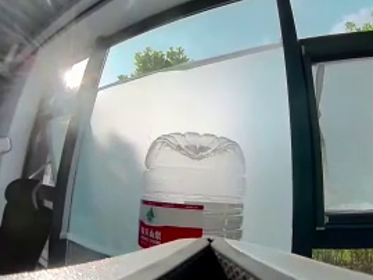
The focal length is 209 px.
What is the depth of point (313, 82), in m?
0.886
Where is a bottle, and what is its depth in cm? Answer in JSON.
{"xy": [189, 190], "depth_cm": 38.3}
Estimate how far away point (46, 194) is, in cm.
146.1
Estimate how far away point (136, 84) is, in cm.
144.6
